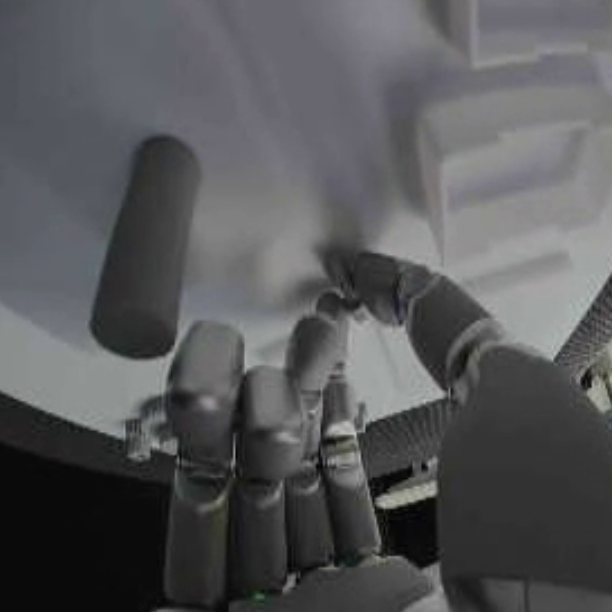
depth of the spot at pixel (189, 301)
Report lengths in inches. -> About 5.0 in.
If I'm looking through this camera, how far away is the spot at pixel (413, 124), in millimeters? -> About 82 mm.
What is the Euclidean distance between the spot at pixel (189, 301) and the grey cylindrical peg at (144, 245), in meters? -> About 0.077 m.
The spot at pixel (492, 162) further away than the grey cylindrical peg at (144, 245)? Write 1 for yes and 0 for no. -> 1
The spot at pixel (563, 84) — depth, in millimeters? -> About 65 mm.
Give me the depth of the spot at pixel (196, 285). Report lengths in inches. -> About 4.8 in.
